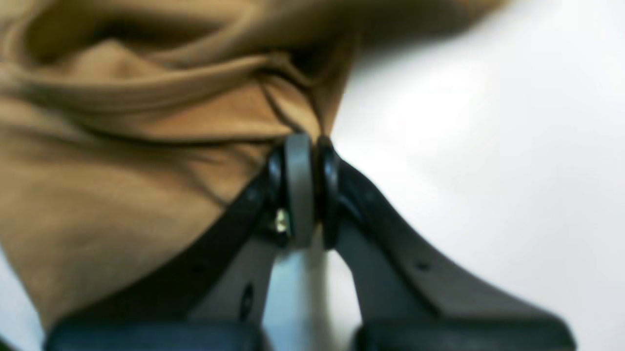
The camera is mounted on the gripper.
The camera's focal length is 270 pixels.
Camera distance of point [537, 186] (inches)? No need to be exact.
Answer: 5 inches
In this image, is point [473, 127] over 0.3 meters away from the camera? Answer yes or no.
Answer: No
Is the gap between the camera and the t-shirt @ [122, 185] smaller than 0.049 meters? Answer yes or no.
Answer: No
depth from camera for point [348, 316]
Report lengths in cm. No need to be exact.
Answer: 12 centimeters
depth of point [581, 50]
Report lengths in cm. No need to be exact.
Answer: 11 centimeters
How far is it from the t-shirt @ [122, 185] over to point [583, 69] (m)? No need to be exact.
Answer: 0.20 meters
